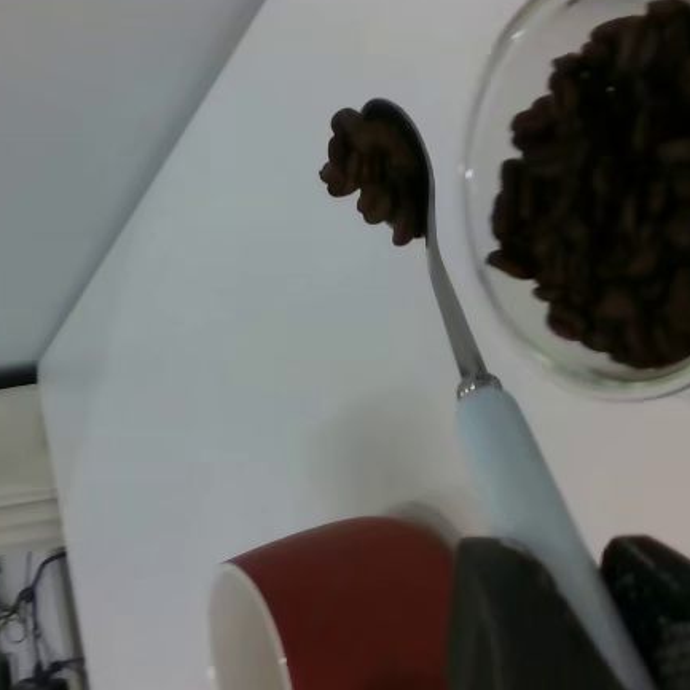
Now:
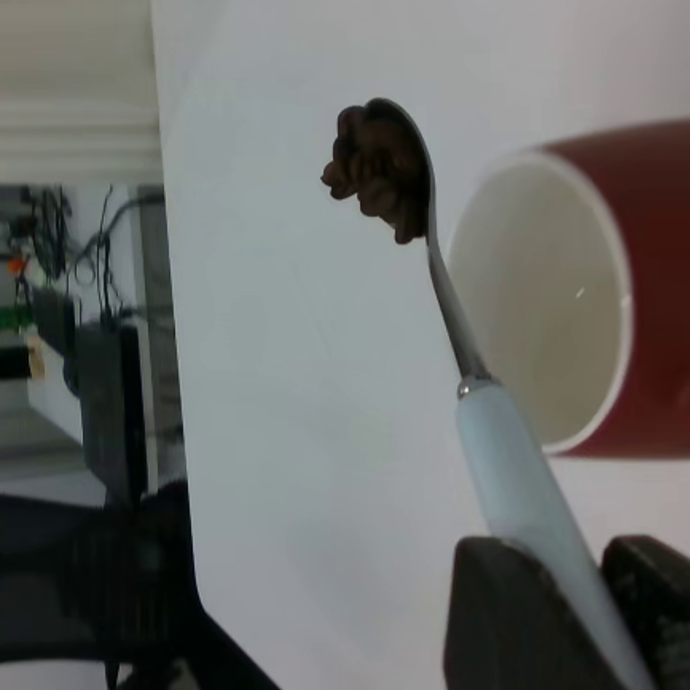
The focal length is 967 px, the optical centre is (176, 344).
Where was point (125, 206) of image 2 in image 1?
[45, 561]
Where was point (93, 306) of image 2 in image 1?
[26, 663]
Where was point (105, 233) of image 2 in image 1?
[31, 588]
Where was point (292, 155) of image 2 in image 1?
[152, 526]
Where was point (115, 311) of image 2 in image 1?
[46, 666]
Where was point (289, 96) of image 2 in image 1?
[143, 479]
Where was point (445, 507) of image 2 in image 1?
out of view
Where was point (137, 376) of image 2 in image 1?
out of view
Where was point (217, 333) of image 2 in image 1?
[122, 684]
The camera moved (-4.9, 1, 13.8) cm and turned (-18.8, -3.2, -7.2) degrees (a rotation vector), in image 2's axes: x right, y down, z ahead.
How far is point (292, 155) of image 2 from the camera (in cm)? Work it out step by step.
Same point in image 1: (152, 526)
Lens distortion: small
Without the rotation = (152, 526) rotated by (18.8, 3.2, 7.2) degrees = (204, 205)
Shift in x = 204 - 292 = -88 px
Pixels from centre = 204 - 176 = 28 px
Depth = (focal length · move right - pixels from centre · move ahead) / shift = (967 · (-4.9) - 28 · 13.8) / (-88) = (-4738.3 - 386.4) / (-88) = -5124.7 / (-88) = 58.2 cm
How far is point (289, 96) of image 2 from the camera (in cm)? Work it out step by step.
Same point in image 1: (143, 479)
Lens distortion: small
Without the rotation = (143, 479) rotated by (18.8, 3.2, 7.2) degrees = (201, 158)
Shift in x = 201 - 289 = -88 px
Pixels from centre = 201 - 176 = 25 px
Depth = (focal length · move right - pixels from centre · move ahead) / shift = (967 · (-4.9) - 25 · 13.8) / (-88) = (-4738.3 - 345) / (-88) = -5083.3 / (-88) = 57.8 cm
